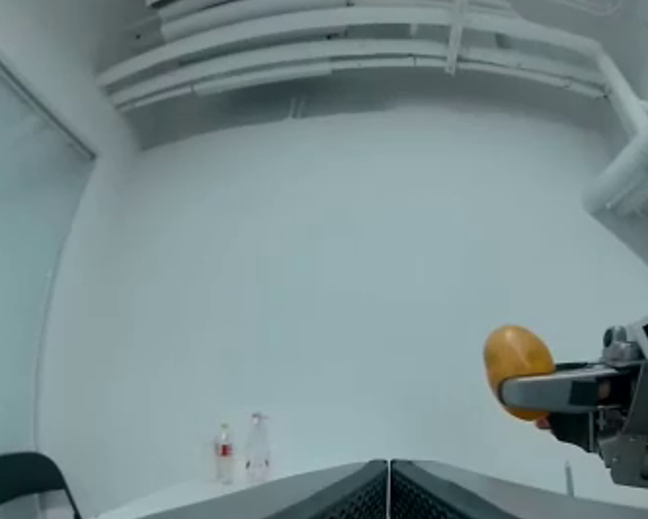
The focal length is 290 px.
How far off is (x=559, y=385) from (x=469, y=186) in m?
1.519

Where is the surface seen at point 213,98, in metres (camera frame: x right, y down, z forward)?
(-0.880, -1.261, 2.245)

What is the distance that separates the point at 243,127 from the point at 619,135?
2.616 meters

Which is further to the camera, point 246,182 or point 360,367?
point 246,182

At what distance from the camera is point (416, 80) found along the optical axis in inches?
76.40

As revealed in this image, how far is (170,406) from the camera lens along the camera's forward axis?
1.268m

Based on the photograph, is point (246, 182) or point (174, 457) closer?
point (174, 457)

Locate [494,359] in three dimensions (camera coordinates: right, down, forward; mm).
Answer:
(156, 90, 230)

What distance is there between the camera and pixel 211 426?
1189 mm

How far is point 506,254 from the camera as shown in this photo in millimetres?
1266

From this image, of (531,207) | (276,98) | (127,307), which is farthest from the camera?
(276,98)

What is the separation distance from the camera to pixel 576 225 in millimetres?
1263

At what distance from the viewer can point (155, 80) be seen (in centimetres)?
174.5

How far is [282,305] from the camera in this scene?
4.495ft

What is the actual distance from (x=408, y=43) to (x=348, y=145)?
0.670 metres

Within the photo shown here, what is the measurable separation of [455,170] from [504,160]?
0.327 m

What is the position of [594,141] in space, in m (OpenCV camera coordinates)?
(1.804, -0.937, 1.514)

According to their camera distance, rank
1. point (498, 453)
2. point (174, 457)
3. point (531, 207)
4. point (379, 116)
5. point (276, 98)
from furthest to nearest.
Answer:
point (276, 98) → point (379, 116) → point (531, 207) → point (174, 457) → point (498, 453)

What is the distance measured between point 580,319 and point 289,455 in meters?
1.495

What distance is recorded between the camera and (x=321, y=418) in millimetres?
1115

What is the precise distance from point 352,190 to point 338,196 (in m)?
0.079

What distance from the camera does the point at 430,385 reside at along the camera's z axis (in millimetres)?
1082

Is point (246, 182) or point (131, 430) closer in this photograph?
point (131, 430)
